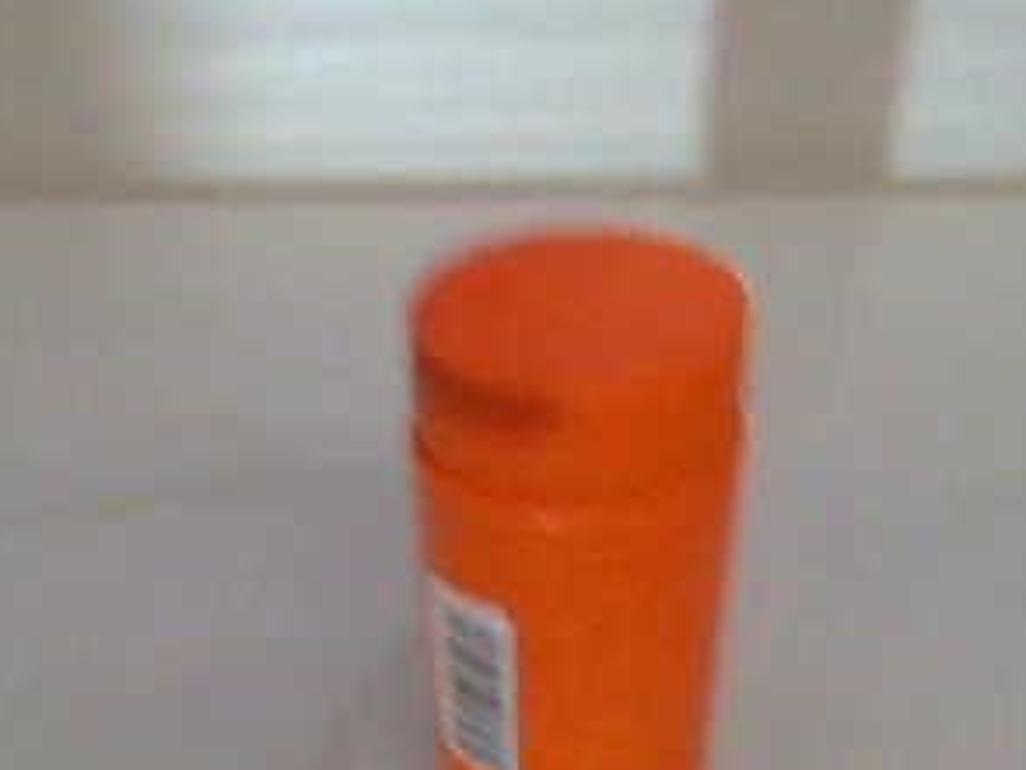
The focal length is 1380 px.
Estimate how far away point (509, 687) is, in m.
0.22
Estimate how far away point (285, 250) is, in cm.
45.7
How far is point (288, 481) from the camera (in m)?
0.36
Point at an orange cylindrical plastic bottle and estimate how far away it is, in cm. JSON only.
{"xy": [576, 442], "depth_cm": 19.0}
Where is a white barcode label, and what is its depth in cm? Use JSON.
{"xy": [474, 642], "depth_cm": 22.2}
